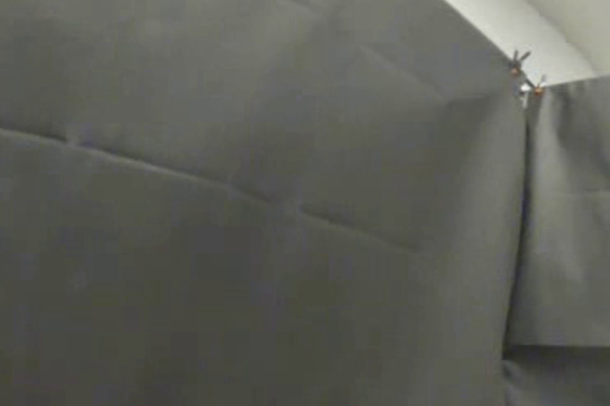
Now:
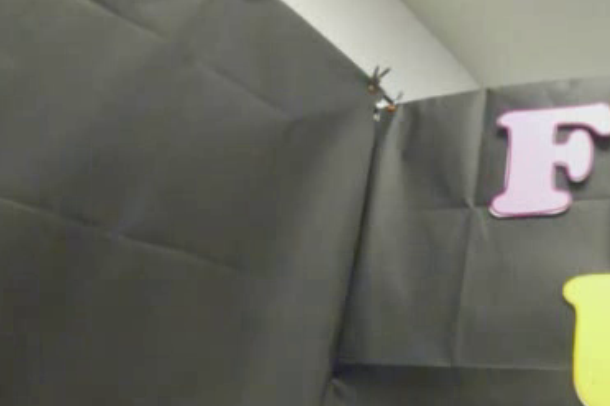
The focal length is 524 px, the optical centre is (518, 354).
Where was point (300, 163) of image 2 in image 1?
[462, 143]
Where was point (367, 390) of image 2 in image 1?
[541, 371]
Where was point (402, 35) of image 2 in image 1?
[528, 25]
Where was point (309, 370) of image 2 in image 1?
[483, 352]
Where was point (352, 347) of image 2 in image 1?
[524, 328]
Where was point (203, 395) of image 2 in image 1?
[384, 377]
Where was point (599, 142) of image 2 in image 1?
out of view
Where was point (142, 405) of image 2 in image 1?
[323, 388]
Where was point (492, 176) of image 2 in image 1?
out of view
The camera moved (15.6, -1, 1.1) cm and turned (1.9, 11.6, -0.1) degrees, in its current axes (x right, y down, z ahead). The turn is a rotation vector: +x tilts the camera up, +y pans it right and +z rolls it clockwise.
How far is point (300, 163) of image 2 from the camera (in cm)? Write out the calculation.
Match in image 1: (462, 143)
Lens distortion: too large to triangulate
Estimated depth ≈ 105.6 cm
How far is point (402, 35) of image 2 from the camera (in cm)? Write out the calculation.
Match in image 1: (528, 25)
Lens distortion: too large to triangulate
Estimated depth ≈ 236.8 cm
